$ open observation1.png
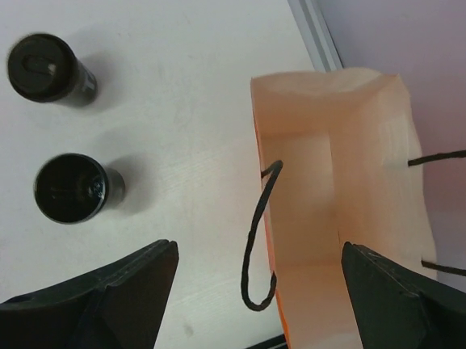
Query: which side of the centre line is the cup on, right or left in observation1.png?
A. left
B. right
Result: A
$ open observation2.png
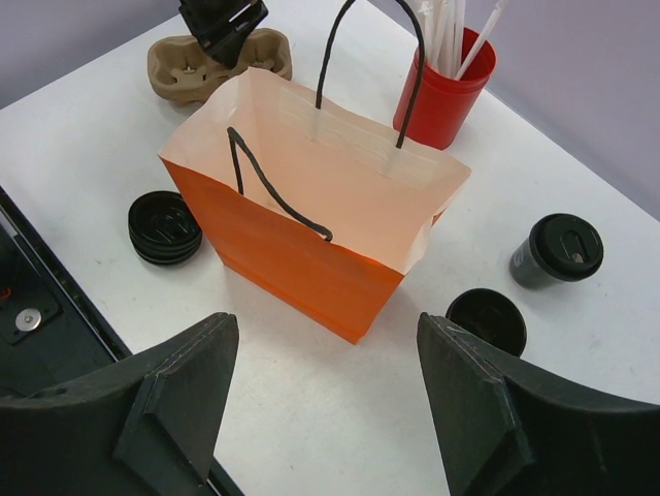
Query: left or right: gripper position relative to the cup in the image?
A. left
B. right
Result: A
